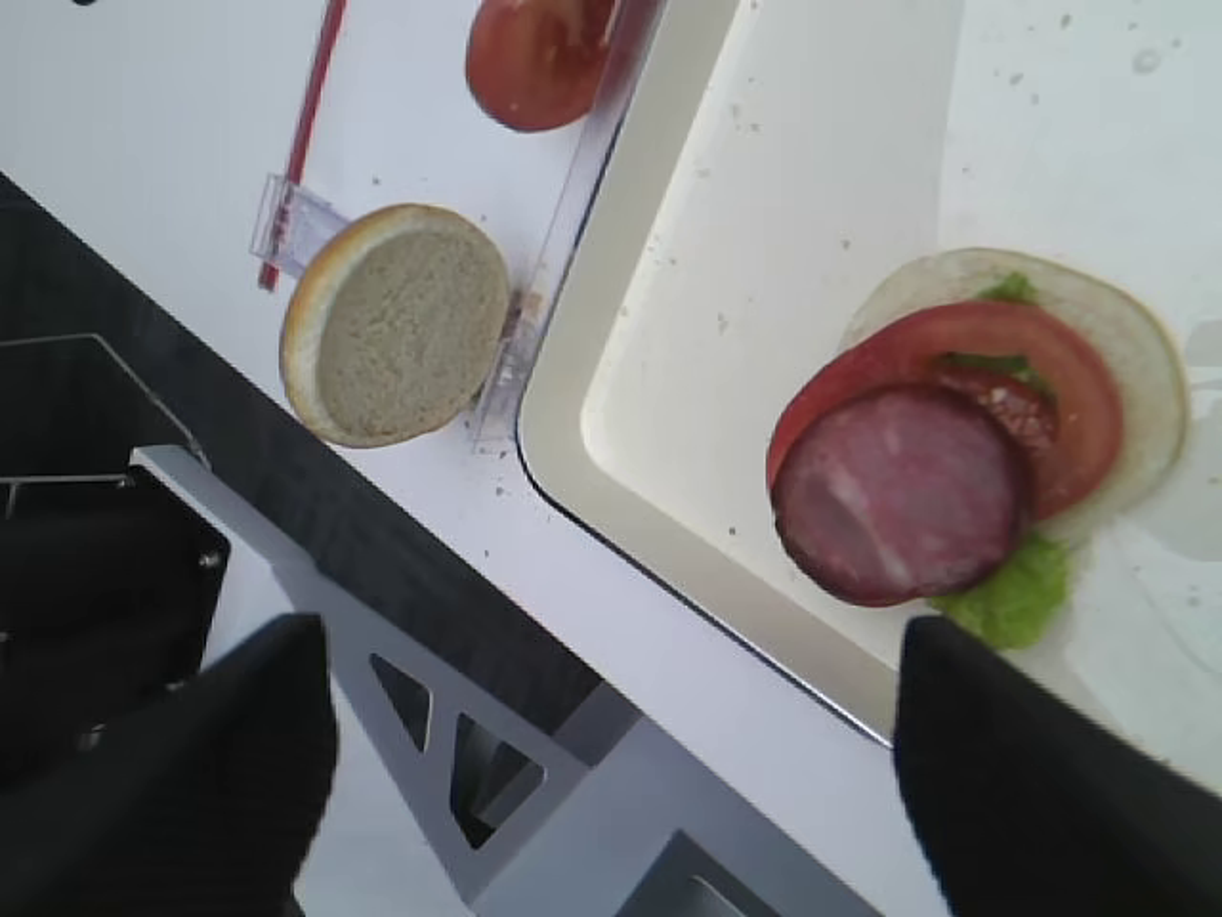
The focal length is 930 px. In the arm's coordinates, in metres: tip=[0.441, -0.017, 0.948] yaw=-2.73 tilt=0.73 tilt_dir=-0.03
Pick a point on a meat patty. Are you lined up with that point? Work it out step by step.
Meat patty: pixel (898, 493)
Where the gripper would land if it went straight down: (955, 536)
Offset right in the image ≈ -0.014 m
Offset up in the image ≈ 0.008 m
Image right, in the arm's axes = (cos(yaw), sin(yaw)) = (cos(-2.73), sin(-2.73)) = (-0.916, -0.400)
Image up, in the arm's axes = (-sin(yaw), cos(yaw)) = (0.400, -0.916)
Move = offset right × image right + offset up × image up = -0.014 × (-0.916, -0.400) + 0.008 × (0.400, -0.916) = (0.016, -0.002) m
Target = tip + move = (0.441, -0.017) + (0.016, -0.002) = (0.457, -0.019) m
Length of the move = √(0.016² + (-0.002)²) = 0.016 m
Lined up (within 0.02 m)? 0.016 < 0.02, so yes
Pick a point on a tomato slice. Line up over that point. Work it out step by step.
Tomato slice: pixel (1041, 392)
Where the gripper would land if it went straight down: (955, 536)
Offset right in the image ≈ 0.013 m
Offset up in the image ≈ 0.034 m
Image right, in the arm's axes = (cos(yaw), sin(yaw)) = (cos(-2.73), sin(-2.73)) = (-0.916, -0.400)
Image up, in the arm's axes = (-sin(yaw), cos(yaw)) = (0.400, -0.916)
Move = offset right × image right + offset up × image up = 0.013 × (-0.916, -0.400) + 0.034 × (0.400, -0.916) = (0.002, -0.036) m
Target = tip + move = (0.441, -0.017) + (0.002, -0.036) = (0.443, -0.053) m
Length of the move = √(0.002² + (-0.036)²) = 0.036 m
Lined up to begin with (within 0.02 m)? 0.036 ≥ 0.02, so no
